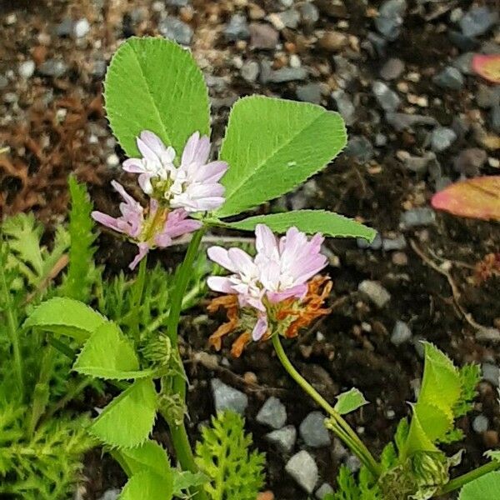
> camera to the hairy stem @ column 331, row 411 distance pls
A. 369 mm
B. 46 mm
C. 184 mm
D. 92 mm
C
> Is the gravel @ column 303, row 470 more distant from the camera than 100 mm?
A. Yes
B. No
A
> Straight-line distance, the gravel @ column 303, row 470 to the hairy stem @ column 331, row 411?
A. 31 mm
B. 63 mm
A
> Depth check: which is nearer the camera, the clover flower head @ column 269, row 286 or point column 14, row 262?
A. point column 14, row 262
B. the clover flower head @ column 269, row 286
B
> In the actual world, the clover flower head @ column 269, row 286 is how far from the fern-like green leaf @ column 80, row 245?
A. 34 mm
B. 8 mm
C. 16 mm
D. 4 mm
A
